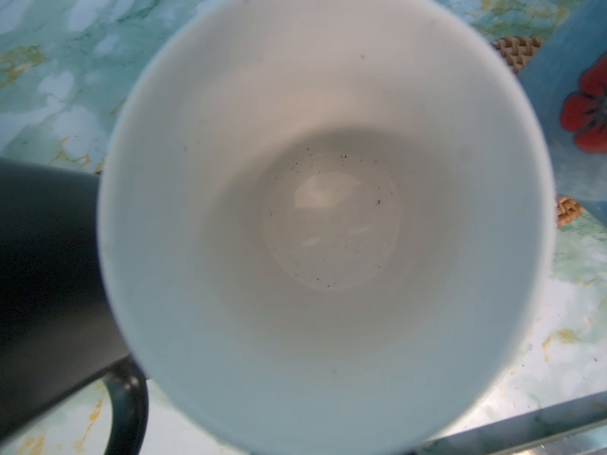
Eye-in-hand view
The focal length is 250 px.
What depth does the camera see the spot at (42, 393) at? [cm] About 7.8 cm.
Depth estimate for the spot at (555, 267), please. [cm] About 13.6 cm.
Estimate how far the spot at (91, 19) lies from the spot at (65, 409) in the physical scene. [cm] About 21.5 cm.
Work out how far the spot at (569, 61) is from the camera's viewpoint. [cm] About 6.7 cm.
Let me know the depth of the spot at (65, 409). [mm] About 171 mm.
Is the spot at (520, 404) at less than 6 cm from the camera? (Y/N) N.
